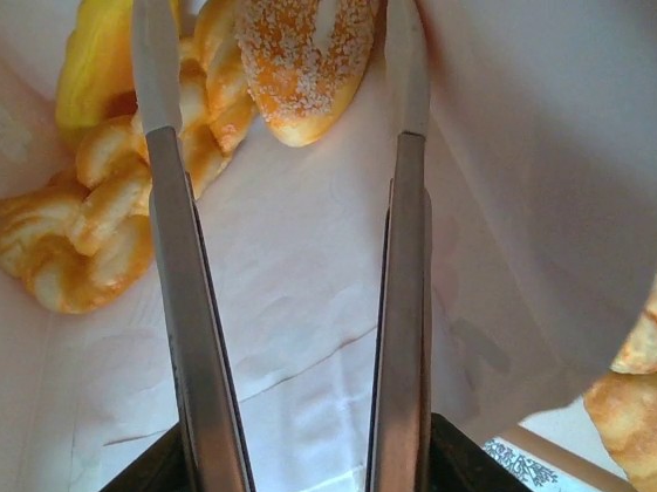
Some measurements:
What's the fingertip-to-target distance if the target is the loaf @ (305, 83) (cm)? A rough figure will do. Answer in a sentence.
The distance from the fingertips to the loaf @ (305, 83) is 16 centimeters.
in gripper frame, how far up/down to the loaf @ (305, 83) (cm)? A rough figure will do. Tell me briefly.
Move the gripper 6 centimeters up.
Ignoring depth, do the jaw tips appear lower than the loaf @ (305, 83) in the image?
Yes.
